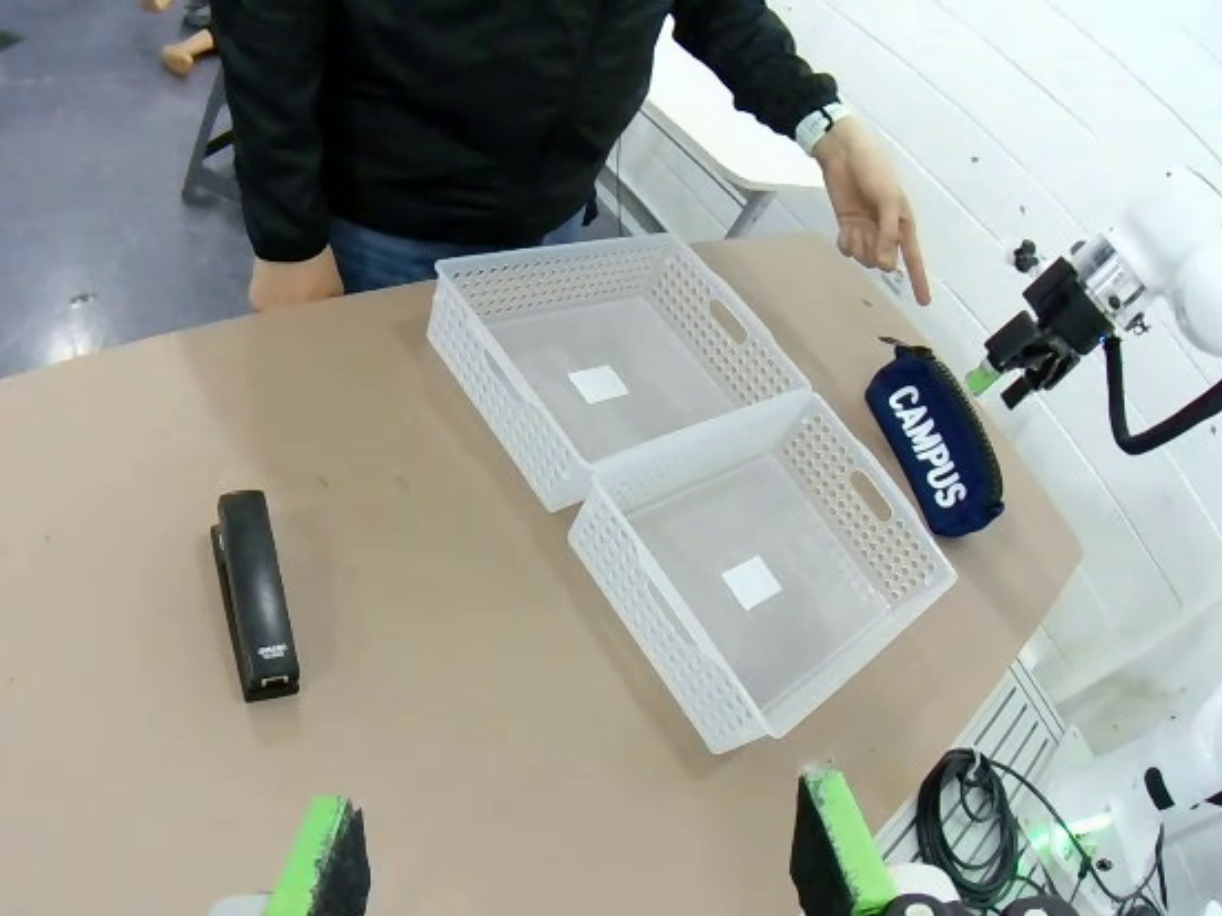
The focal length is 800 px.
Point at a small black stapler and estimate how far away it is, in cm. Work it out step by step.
Position in the image: (242, 542)
Opposite edges: (232, 492), (273, 694)
Span in the image = √((273 − 232)² + (694 − 492)²) = 206 px
True span ≈ 11.8 cm
Depth = focal length × true span / span in the image = 800 × 11.8 / 206 = 45.8 cm
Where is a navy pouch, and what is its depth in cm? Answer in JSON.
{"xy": [917, 400], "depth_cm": 76.2}
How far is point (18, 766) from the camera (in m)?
0.363
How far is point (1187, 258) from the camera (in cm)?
49.4
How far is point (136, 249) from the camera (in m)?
1.706
